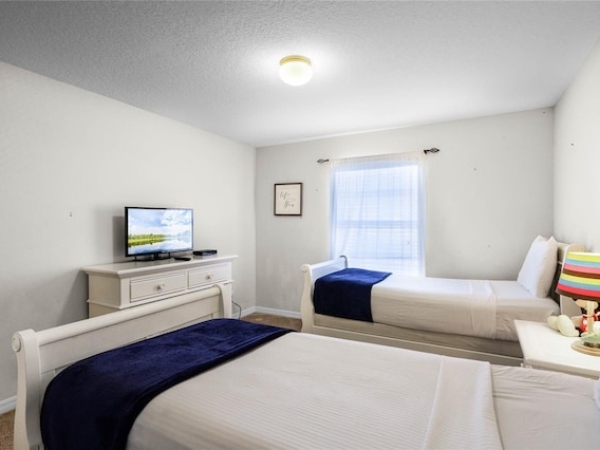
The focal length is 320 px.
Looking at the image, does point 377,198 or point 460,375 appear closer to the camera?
point 460,375

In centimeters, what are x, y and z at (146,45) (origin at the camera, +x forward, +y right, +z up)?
(210, -98, 115)

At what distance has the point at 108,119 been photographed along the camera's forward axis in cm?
296

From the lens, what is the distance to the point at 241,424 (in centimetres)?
101

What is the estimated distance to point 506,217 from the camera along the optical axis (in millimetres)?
3307

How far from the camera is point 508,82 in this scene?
259cm

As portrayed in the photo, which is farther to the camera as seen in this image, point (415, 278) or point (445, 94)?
point (415, 278)

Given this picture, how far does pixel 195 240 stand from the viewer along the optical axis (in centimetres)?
381

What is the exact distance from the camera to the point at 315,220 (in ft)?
14.3

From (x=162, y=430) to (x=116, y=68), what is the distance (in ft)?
7.92

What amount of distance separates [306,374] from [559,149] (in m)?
3.13

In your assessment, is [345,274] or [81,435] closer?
[81,435]

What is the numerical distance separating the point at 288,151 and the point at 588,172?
3.22 m

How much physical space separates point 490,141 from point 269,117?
91.9 inches

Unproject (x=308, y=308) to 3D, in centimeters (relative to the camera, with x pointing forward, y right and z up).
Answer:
(307, 9, -79)

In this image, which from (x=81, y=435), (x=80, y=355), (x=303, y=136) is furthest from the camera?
(x=303, y=136)

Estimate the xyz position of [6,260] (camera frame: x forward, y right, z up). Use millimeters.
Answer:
(2314, -2047, -248)

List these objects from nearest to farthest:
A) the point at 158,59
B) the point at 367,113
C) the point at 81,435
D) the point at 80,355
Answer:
the point at 81,435, the point at 80,355, the point at 158,59, the point at 367,113

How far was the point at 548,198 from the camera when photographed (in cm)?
314

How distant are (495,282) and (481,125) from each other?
64.6 inches

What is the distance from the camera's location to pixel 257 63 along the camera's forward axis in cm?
232

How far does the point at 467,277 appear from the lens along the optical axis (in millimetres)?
3472

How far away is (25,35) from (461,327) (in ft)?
11.5
